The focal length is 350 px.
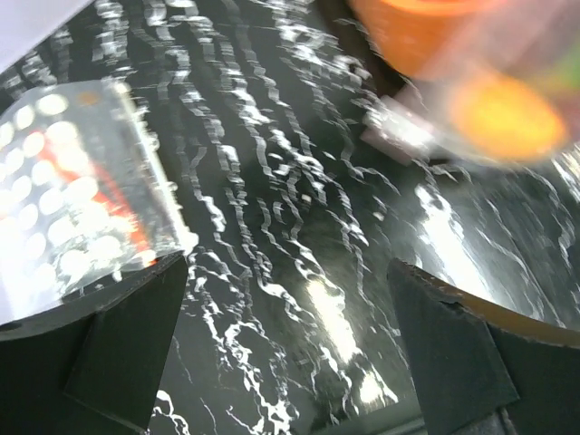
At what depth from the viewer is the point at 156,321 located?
0.12m

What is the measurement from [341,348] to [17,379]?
15.52 inches

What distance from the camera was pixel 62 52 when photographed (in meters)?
0.56

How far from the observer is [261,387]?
44.5cm

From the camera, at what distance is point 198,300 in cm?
47.3

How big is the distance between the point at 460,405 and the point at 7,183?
56.7cm

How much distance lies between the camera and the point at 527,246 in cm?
37.5

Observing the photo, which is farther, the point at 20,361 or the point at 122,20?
the point at 122,20

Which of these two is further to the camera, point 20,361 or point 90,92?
point 90,92

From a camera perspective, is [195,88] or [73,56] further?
[73,56]

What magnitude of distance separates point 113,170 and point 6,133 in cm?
15.4

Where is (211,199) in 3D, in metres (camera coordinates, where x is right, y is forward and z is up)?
(-0.107, 0.475, 0.028)

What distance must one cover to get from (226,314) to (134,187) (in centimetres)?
20.9

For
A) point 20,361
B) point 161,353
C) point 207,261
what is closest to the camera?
point 20,361

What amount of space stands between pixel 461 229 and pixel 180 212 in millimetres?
356

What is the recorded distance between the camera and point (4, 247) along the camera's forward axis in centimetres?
45.4

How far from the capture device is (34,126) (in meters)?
0.45

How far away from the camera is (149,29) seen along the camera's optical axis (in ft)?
1.69

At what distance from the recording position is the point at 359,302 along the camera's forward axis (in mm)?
419

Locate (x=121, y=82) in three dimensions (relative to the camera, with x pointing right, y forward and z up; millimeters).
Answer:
(-253, 524, 206)

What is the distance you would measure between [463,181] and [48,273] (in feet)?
1.66

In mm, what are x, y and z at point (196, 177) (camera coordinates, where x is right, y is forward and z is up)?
(-130, 483, 60)

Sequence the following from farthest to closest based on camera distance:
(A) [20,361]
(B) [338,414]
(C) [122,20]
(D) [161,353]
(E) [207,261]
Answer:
1. (C) [122,20]
2. (E) [207,261]
3. (B) [338,414]
4. (D) [161,353]
5. (A) [20,361]
